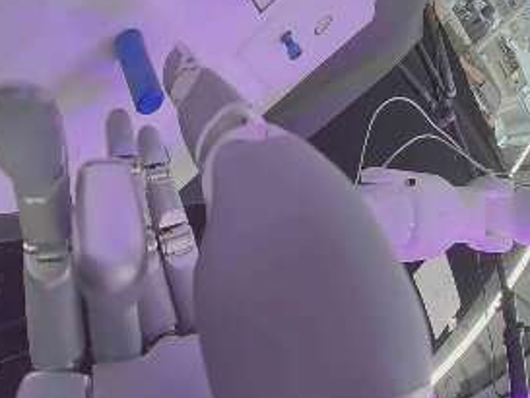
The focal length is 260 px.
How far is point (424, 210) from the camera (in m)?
0.308
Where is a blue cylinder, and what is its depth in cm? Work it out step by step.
Position in the image: (144, 88)
Edge pixels: (125, 32), (153, 111)
Size in pixels = √((153 − 125)² + (111 − 32)²) = 84 px
Physical size ≈ 4.4 cm
Depth = focal length × physical size / size in pixels = 260 × 4.4 / 84 = 13.6 cm
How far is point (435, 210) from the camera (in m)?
0.311
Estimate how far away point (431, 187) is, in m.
0.321
